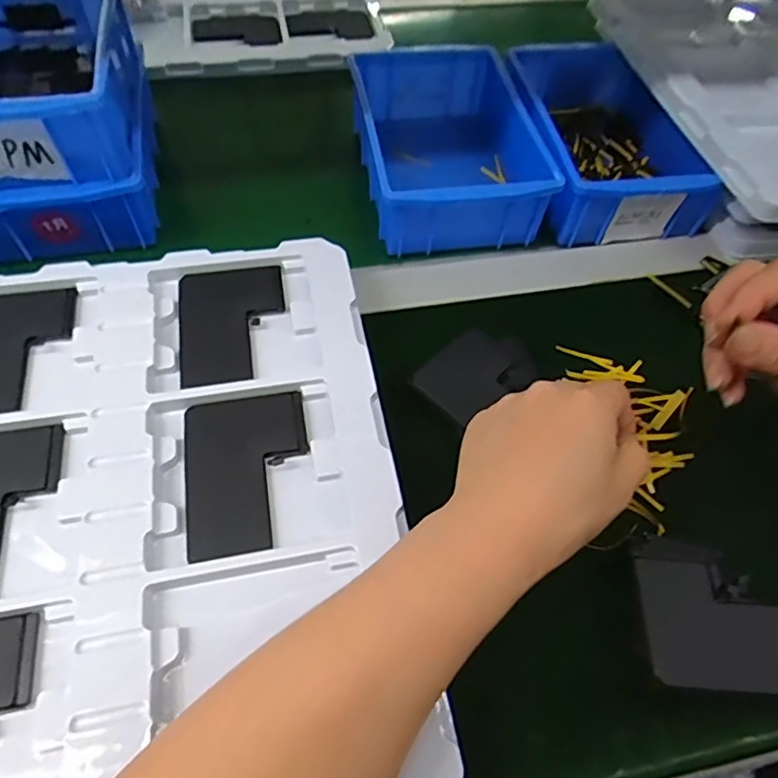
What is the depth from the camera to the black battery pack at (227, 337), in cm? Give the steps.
Edges: (231, 269), (231, 382)
Actual size across the view ~ 7.0 cm
Size in the image = 382 - 269 = 113 px
Focal length ~ 580 px
Depth = focal length * actual size / size in the image = 580 * 7.0 / 113 = 35.9 cm
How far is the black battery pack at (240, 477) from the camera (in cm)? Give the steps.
Edges: (246, 397), (246, 553)
Actual size across the view ~ 8.3 cm
Size in the image = 553 - 397 = 156 px
Depth = focal length * actual size / size in the image = 580 * 8.3 / 156 = 30.9 cm
